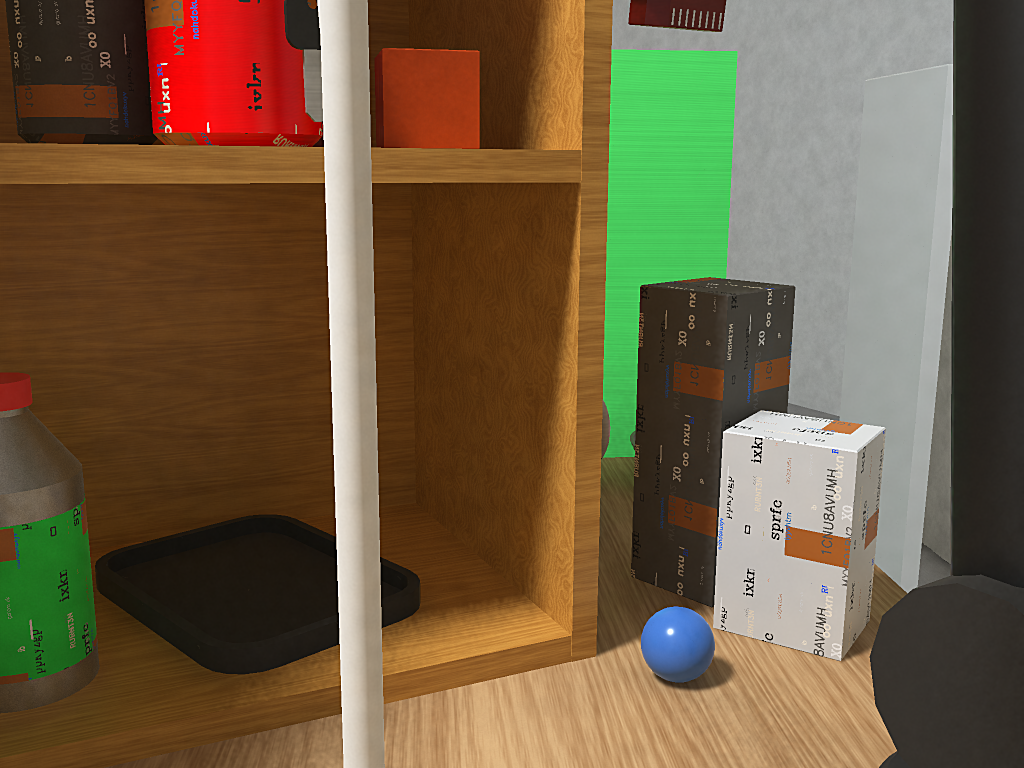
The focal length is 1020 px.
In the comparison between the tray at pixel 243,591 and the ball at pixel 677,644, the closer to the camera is the ball.
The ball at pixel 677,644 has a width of 3.8 cm.
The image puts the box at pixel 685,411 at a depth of 64.2 cm.
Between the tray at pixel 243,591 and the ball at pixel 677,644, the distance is 26.5 cm.
